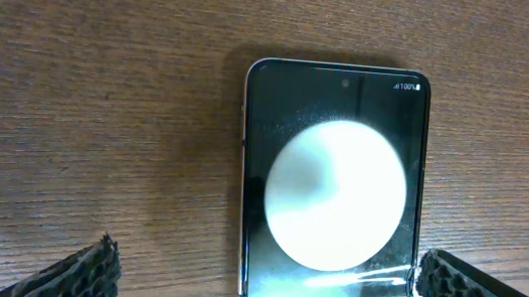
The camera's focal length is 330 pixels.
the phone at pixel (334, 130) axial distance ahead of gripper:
3.8 centimetres
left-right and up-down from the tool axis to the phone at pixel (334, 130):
2.2 centimetres right; 2.7 centimetres up
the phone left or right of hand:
right
